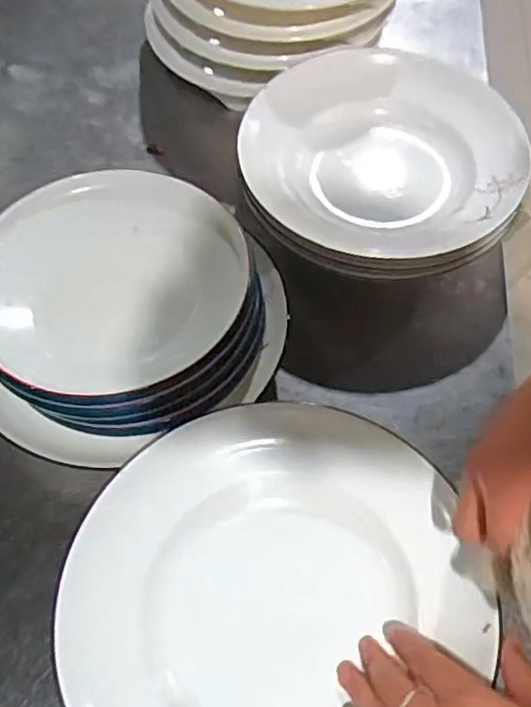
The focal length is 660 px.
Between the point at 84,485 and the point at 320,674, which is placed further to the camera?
the point at 84,485

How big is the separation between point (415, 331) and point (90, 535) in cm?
43.3

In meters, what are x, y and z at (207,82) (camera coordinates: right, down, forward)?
(-0.068, -0.325, 0.836)

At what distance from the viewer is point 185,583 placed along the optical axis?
0.475 m

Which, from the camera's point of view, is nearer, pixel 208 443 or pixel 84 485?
pixel 208 443

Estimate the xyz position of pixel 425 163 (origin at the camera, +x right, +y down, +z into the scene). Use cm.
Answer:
(17.9, -21.1, 74.7)

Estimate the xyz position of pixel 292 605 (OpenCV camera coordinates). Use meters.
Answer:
(0.020, 0.188, 0.478)

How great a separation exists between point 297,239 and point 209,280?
106mm

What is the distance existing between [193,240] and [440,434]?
0.286 m

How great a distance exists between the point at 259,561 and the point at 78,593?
130mm

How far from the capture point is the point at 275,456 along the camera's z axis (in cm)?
50.7

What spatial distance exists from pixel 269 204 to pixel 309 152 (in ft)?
0.373

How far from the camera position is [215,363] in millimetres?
563

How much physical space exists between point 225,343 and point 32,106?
19.37 inches

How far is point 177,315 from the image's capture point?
22.71 inches

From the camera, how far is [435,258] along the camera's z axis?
2.072ft

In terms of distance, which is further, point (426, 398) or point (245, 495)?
point (426, 398)

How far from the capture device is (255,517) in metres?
0.500

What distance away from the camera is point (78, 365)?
0.534 m

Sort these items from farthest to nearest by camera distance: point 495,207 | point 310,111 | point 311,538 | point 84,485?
point 310,111, point 495,207, point 84,485, point 311,538

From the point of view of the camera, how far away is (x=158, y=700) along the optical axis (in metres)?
0.425

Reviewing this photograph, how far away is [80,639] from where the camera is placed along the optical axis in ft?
1.426

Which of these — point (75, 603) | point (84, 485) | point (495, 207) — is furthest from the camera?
point (495, 207)
